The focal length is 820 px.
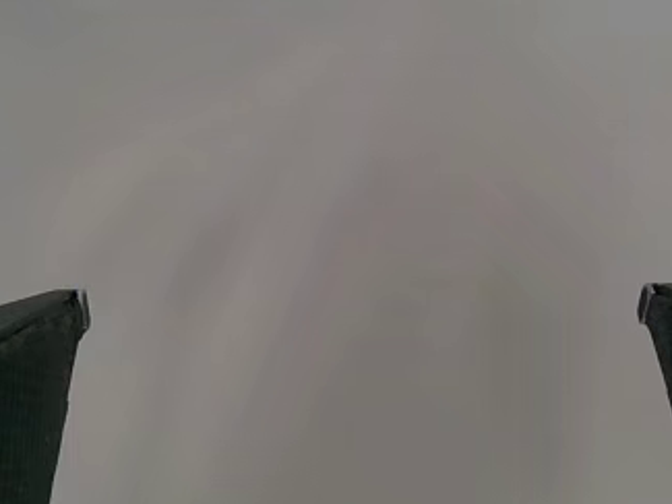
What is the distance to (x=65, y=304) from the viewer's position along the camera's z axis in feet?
0.308

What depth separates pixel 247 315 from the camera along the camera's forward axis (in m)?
0.208

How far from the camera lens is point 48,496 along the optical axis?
3.45 inches

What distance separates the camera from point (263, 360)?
197 millimetres

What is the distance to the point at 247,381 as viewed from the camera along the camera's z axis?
19.0 centimetres

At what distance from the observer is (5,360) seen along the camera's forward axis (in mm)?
76

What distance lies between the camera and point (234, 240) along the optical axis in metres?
0.223

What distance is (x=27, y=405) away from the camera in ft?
0.268

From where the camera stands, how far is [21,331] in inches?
3.20
